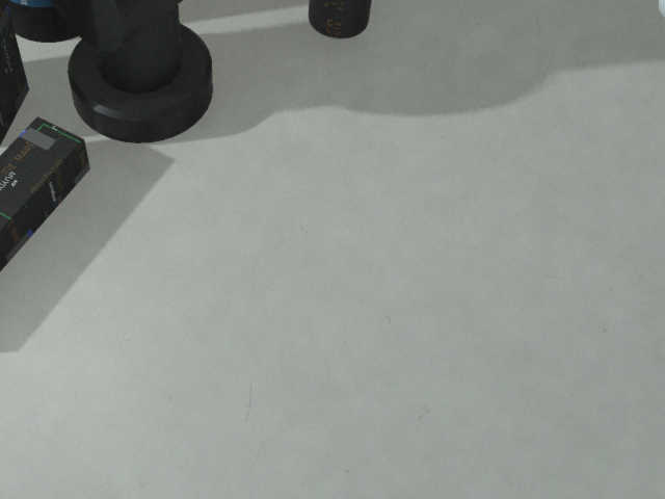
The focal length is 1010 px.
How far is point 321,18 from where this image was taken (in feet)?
2.799

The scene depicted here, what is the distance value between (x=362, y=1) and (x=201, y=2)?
148 mm

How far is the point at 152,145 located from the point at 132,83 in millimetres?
53

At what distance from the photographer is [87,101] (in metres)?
0.770

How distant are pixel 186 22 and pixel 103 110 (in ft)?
0.481

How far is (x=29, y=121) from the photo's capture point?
0.797m

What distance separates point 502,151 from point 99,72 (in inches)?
12.81

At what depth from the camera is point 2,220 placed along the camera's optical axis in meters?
0.698

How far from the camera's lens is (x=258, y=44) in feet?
2.829

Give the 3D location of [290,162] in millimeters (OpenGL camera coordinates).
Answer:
(-33, 68, -793)

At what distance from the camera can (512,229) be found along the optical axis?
0.773 m

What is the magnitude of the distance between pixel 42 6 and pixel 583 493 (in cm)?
55.4

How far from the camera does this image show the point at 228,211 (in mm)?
763

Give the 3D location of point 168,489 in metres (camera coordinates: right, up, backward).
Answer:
(-0.104, -0.152, -0.639)

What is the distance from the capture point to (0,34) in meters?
0.737

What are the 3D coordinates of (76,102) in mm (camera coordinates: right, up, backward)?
(-201, 116, -787)

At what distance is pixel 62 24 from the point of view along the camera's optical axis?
83.3 centimetres
